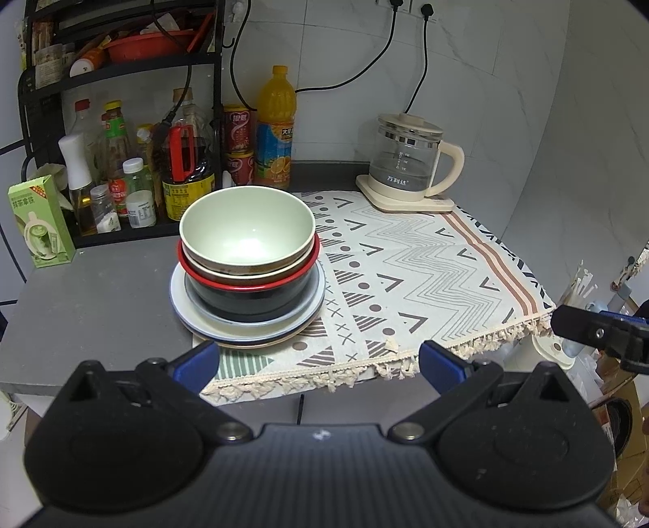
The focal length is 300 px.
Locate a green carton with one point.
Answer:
[40, 218]

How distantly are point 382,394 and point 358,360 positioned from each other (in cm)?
5.4

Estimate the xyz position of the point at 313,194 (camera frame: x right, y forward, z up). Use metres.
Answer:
(-0.019, 0.657, 0.170)

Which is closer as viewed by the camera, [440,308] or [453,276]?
[440,308]

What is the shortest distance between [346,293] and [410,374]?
0.151m

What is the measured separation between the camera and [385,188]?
637mm

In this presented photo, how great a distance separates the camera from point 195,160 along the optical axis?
45.2 cm

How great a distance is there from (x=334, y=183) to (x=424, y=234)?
0.256 metres

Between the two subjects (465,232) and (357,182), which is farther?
(357,182)

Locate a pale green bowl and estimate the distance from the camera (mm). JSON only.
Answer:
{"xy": [248, 228], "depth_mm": 385}

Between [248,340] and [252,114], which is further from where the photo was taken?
[252,114]

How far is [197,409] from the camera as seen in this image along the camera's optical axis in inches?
2.59

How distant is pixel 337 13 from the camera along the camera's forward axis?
0.494 m

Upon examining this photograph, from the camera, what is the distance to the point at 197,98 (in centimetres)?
51.9

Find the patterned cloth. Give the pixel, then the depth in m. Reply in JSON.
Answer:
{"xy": [426, 275], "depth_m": 0.488}

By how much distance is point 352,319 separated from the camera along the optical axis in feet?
1.320

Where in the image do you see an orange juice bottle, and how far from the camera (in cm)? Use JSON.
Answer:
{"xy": [276, 130], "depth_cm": 55.6}

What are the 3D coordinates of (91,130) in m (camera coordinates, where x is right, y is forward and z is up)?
(-0.468, 0.429, 0.285)

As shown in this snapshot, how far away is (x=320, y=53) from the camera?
1.807 feet

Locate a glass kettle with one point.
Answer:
[410,163]

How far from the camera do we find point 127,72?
1.050 ft

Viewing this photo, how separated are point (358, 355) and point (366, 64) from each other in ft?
2.105
